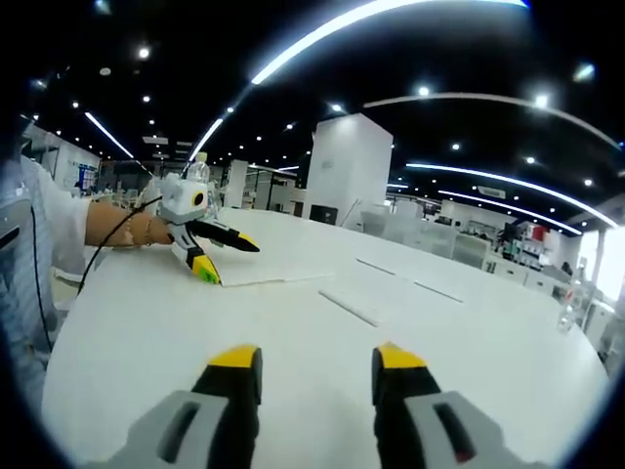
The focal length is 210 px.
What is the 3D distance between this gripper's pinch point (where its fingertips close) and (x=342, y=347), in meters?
0.062

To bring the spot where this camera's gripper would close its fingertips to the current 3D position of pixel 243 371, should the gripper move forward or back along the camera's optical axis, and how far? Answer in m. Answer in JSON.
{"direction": "back", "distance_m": 0.053}

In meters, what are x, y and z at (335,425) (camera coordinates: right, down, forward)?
(0.013, 0.107, 0.092)

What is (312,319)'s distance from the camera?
0.220 metres

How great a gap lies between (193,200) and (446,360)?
408 millimetres

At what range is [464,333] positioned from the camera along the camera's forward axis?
0.682 feet

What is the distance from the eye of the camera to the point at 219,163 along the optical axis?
5.054 metres

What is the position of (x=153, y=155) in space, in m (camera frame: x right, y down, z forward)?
(-5.105, -3.005, 4.498)

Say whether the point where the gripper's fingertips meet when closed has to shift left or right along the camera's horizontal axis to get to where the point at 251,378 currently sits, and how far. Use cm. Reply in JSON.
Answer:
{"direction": "left", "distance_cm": 3.8}

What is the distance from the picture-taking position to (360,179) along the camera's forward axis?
293.5cm

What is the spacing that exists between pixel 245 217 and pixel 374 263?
814 millimetres

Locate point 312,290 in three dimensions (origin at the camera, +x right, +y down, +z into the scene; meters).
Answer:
(-0.003, 0.059, 0.298)

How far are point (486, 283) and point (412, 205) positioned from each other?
1980 millimetres

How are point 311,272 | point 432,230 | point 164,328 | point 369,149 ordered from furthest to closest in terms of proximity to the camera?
point 369,149
point 432,230
point 311,272
point 164,328

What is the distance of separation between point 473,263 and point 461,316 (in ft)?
5.951

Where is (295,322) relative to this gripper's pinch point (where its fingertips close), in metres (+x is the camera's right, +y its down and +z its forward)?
(-0.032, 0.021, 0.080)

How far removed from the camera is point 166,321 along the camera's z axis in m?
0.152

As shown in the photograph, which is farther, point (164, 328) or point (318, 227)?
point (318, 227)

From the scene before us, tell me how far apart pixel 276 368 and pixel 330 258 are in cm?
37.8

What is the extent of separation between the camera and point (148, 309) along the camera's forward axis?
159mm

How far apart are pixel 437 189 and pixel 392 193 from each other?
4.458 ft

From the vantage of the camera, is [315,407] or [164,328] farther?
[164,328]

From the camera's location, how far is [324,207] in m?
2.909

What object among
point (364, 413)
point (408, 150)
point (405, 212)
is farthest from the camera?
point (408, 150)

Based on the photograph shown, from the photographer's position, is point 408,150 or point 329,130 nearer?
point 329,130

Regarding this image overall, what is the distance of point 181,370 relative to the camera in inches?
4.18

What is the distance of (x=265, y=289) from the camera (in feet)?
0.896
